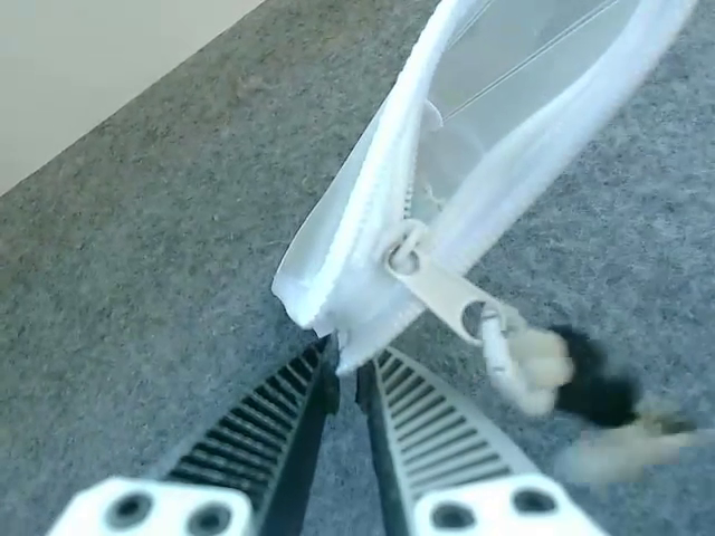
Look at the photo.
### Hey, which is nearer the camera, the spot at pixel <536, 443> or the spot at pixel <36, 299>?
The spot at pixel <536, 443>.

### Which is further into the scene, the spot at pixel <277, 227> or the spot at pixel <533, 511>?
The spot at pixel <277, 227>.

### is the spot at pixel <654, 391> closer than 40 cm to the camera
Yes or no?
Yes.

### How far away from the viewer does the spot at pixel <69, 73> sit? (Unit: cm)
About 42.7 cm.

### Would the spot at pixel <569, 515> be more than 3 cm from the camera in this shot? Yes or no?
Yes.

### how far apart the spot at pixel <569, 515> and the spot at pixel <536, 443>
(Unit: cm)
About 15.4 cm.

